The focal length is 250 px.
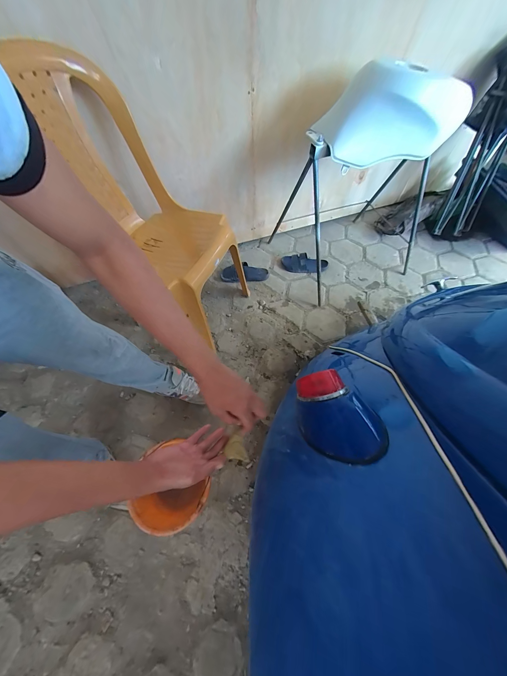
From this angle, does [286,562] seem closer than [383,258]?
Yes

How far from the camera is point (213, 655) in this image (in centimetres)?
64.6

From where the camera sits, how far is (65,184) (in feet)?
0.868

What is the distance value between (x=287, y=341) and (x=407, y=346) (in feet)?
1.782

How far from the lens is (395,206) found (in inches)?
64.07

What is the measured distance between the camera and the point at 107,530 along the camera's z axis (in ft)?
2.573

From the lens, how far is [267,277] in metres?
1.318

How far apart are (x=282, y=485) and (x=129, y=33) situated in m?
1.303

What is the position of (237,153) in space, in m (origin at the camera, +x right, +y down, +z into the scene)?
(-0.071, -0.820, 1.124)

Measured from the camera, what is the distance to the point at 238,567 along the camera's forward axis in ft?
2.432

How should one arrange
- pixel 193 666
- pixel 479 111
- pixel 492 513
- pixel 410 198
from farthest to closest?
pixel 410 198
pixel 479 111
pixel 193 666
pixel 492 513

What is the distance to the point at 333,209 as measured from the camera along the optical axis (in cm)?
139.7

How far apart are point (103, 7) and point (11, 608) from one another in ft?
5.763

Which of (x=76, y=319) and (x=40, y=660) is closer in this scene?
(x=76, y=319)

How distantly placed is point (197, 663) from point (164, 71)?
1773 millimetres

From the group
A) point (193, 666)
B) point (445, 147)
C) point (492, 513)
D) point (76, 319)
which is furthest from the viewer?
point (445, 147)

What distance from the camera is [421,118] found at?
0.831 meters

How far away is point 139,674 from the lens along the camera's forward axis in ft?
2.053

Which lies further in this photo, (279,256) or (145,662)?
(279,256)

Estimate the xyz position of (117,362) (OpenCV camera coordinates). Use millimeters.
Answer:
(-361, 66, 656)

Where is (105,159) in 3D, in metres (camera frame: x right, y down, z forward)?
(-0.577, -0.694, 0.991)

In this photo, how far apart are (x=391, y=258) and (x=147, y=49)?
53.32 inches

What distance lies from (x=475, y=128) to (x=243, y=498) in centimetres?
196.8
